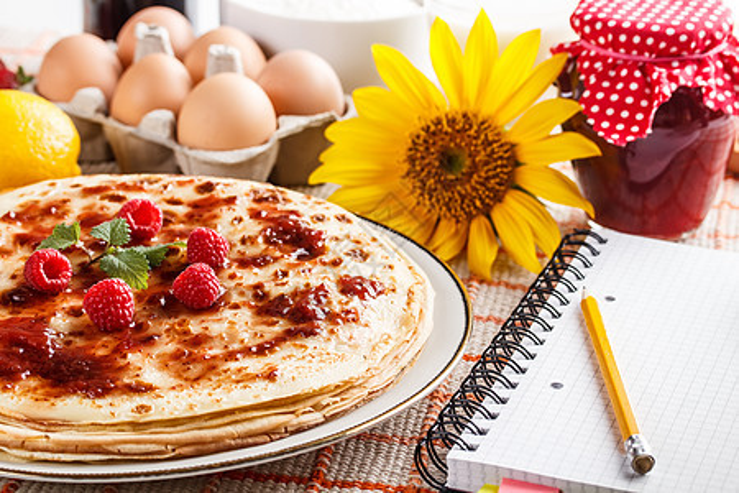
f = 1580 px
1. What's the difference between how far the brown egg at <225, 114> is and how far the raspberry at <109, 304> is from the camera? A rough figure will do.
approximately 15 centimetres
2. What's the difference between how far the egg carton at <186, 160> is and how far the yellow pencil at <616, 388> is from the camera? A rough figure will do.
approximately 17 centimetres
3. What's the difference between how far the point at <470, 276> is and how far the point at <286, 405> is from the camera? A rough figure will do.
approximately 15 centimetres
